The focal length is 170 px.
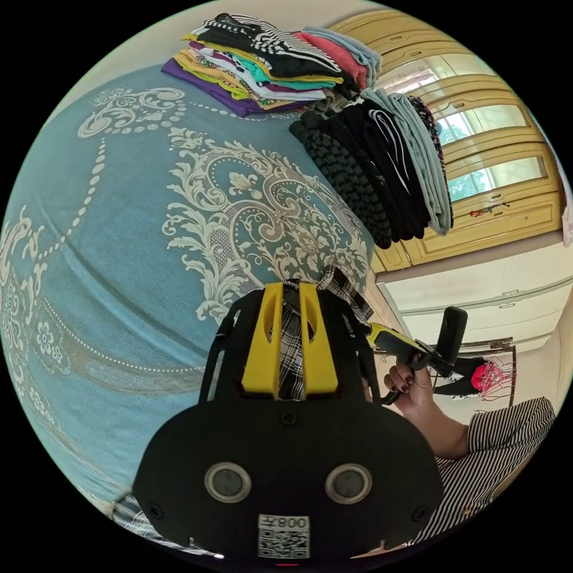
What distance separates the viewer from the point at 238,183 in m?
0.293

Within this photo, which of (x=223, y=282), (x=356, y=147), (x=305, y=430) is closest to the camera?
(x=305, y=430)

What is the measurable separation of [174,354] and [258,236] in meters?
0.247

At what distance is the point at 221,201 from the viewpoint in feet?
0.881

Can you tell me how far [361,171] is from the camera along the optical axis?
413 mm

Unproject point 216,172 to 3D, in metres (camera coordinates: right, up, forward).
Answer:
(-0.147, 0.236, 0.264)

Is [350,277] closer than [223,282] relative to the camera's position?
No

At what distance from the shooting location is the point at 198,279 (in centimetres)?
23.2

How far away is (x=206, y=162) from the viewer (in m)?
0.252

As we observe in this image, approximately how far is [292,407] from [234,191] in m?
0.353

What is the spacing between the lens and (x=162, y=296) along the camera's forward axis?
19.7 centimetres

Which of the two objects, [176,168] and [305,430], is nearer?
[305,430]

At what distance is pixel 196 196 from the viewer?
0.240 meters

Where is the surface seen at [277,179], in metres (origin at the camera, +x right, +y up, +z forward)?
(-0.031, 0.275, 0.355)

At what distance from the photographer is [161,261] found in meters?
0.201

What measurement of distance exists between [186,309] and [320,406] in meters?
0.232

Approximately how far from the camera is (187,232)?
0.228 meters

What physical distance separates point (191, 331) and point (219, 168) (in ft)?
1.022

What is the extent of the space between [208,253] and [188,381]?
0.650 ft

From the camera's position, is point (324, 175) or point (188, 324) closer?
point (188, 324)

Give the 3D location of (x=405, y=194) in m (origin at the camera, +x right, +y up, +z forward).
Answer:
(0.376, 0.319, 0.415)

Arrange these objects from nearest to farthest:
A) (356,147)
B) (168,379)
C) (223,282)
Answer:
(168,379) → (223,282) → (356,147)

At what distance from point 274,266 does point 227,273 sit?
0.092 m
